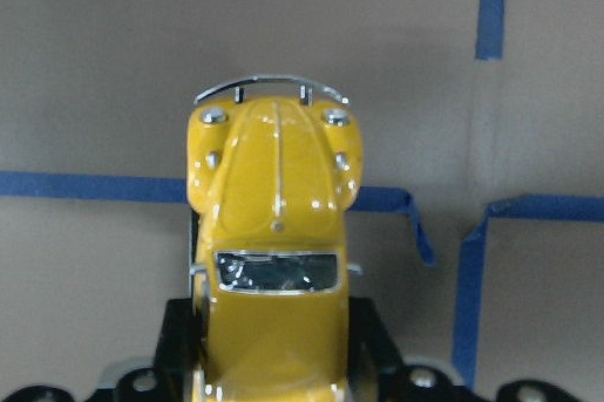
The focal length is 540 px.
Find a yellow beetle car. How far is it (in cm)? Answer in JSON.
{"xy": [273, 161], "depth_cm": 13.3}
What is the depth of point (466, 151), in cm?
21.4
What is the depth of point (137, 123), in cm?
21.8
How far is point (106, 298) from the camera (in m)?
0.225
